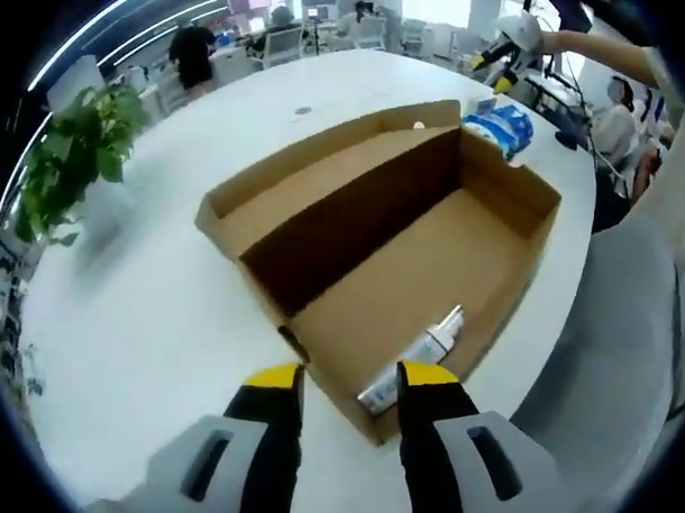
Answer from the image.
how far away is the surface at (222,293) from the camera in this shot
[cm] 24.1 cm.
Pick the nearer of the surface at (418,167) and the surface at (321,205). The surface at (321,205).
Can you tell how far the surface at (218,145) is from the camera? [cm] 40.8 cm.
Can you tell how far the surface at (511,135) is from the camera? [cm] 32.9 cm.
